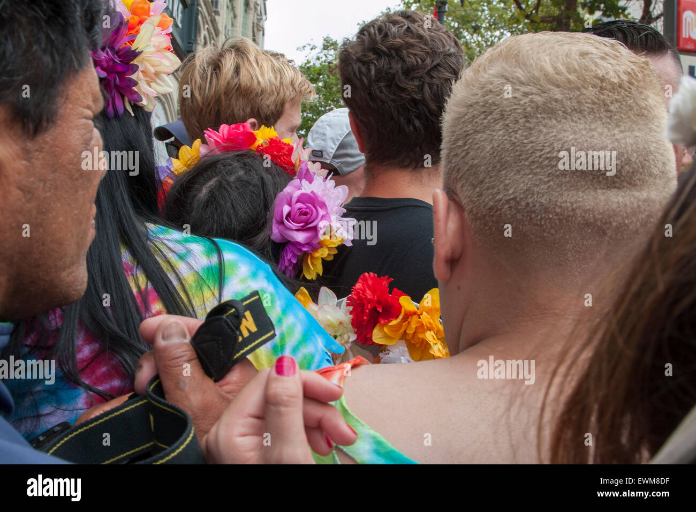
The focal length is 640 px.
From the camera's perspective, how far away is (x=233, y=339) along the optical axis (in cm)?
124

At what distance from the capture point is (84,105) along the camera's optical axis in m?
1.33

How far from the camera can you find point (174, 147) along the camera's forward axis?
15.2 feet

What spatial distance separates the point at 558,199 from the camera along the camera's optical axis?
125 centimetres

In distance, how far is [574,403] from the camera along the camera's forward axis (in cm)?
94

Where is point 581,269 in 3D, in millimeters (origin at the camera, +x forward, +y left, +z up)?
(1253, -457, -26)

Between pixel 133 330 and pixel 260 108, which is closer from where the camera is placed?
pixel 133 330

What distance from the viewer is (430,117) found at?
2.64m

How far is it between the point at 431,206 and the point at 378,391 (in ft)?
5.07

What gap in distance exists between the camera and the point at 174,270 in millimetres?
1745

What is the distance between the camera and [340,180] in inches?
170

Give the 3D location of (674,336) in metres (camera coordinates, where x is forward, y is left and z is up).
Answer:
(0.79, -0.41, -0.10)

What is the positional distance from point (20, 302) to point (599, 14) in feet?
55.1

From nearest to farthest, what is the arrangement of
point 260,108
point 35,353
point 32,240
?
point 32,240 < point 35,353 < point 260,108

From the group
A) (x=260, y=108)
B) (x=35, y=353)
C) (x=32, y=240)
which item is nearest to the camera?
(x=32, y=240)

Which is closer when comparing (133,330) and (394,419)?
(394,419)

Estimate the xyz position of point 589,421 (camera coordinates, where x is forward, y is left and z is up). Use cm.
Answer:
(92, -35, -24)

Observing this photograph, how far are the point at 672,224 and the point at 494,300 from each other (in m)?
0.54

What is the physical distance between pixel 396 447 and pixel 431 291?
123 cm

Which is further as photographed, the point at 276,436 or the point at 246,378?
the point at 246,378

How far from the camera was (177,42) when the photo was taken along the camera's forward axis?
39.3 feet

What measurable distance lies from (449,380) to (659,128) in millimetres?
670

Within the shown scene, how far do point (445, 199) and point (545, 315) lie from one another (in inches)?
13.6
